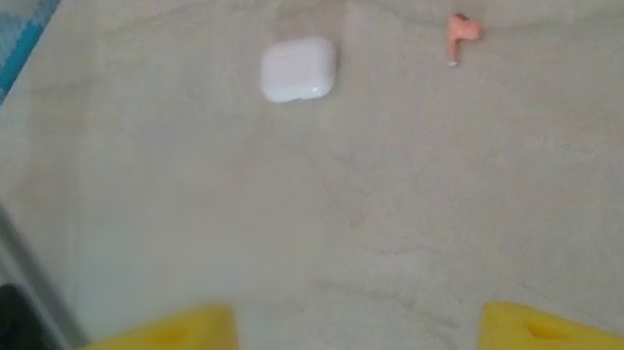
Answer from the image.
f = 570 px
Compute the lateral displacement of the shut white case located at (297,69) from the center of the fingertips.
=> left 3.7 centimeters
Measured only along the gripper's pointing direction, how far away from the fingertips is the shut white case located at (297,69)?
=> 30.7 centimeters
